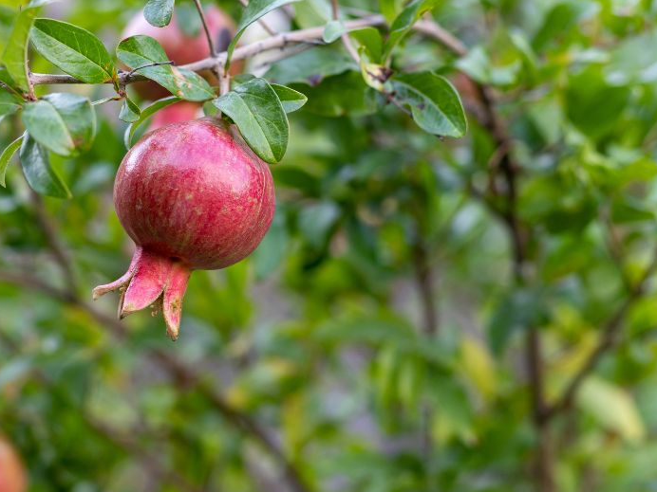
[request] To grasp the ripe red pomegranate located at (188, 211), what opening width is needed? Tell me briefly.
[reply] Looks like 63mm.
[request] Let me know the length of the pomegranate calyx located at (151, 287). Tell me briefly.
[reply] Maybe 37mm.
